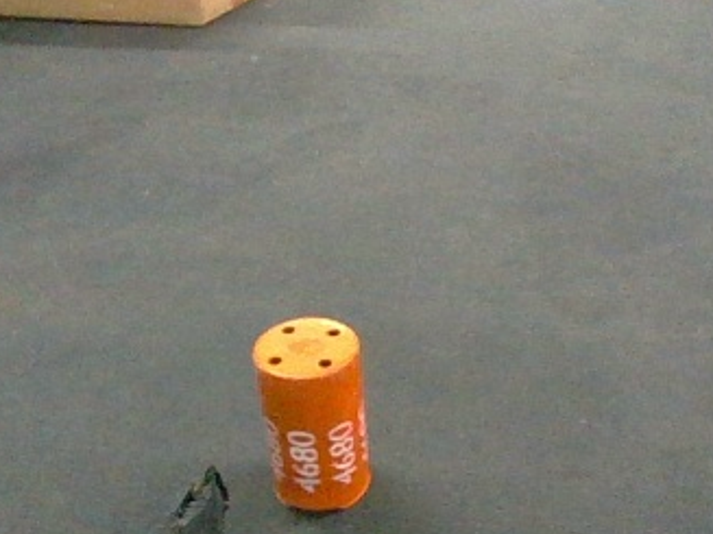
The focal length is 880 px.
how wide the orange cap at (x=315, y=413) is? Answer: Around 4.2 centimeters
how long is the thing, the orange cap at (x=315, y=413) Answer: Around 8.7 centimeters
